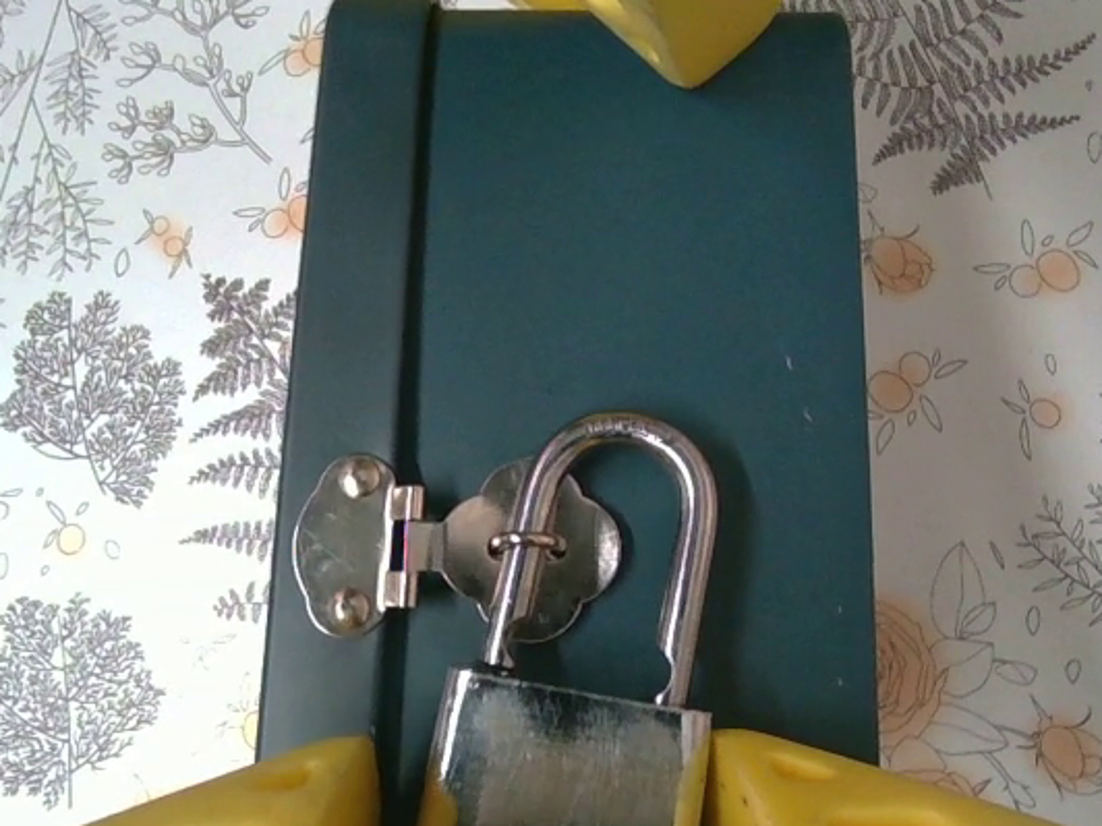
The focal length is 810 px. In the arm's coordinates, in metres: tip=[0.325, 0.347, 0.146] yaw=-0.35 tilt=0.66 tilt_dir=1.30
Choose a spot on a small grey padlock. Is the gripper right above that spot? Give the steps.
Small grey padlock: at (556, 795)
Spot straight below the gripper: (540, 771)
Offset right in the picture ≈ 0.003 m
Offset up in the picture ≈ -0.001 m
Picture right, in the arm's axes = (cos(yaw), sin(yaw)) = (cos(-0.35), sin(-0.35)) = (0.939, -0.343)
Picture up, in the arm's axes = (-sin(yaw), cos(yaw)) = (0.343, 0.939)
Move = offset right × picture right + offset up × picture up = 0.003 × (0.939, -0.343) + (-0.001) × (0.343, 0.939) = (0.002, -0.002) m
Target = tip + move = (0.325, 0.347) + (0.002, -0.002) = (0.327, 0.345) m
Length of the move = √(0.002² + (-0.002)²) = 0.003 m
Lined up (within 0.02 m)? 0.003 < 0.02, so yes
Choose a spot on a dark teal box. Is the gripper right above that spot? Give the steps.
Dark teal box: at (587, 216)
Spot straight below the gripper: (540, 771)
Offset right in the picture ≈ 0.008 m
Offset up in the picture ≈ 0.070 m
Picture right, in the arm's axes = (cos(yaw), sin(yaw)) = (cos(-0.35), sin(-0.35)) = (0.939, -0.343)
Picture up, in the arm's axes = (-sin(yaw), cos(yaw)) = (0.343, 0.939)
Move = offset right × picture right + offset up × picture up = 0.008 × (0.939, -0.343) + 0.070 × (0.343, 0.939) = (0.032, 0.063) m
Target = tip + move = (0.325, 0.347) + (0.032, 0.063) = (0.357, 0.410) m
Length of the move = √(0.032² + 0.063²) = 0.071 m
Lined up (within 0.02 m)? 0.071 ≥ 0.02, so no
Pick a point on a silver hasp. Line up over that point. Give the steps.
Silver hasp: at (359, 547)
Spot straight below the gripper: (540, 771)
Offset right in the picture ≈ -0.021 m
Offset up in the picture ≈ 0.026 m
Picture right, in the arm's axes = (cos(yaw), sin(yaw)) = (cos(-0.35), sin(-0.35)) = (0.939, -0.343)
Picture up, in the arm's axes = (-sin(yaw), cos(yaw)) = (0.343, 0.939)
Move = offset right × picture right + offset up × picture up = -0.021 × (0.939, -0.343) + 0.026 × (0.343, 0.939) = (-0.011, 0.032) m
Target = tip + move = (0.325, 0.347) + (-0.011, 0.032) = (0.314, 0.379) m
Length of the move = √((-0.011)² + 0.032²) = 0.034 m
Lined up before the move (within 0.02 m)? 0.034 ≥ 0.02, so no
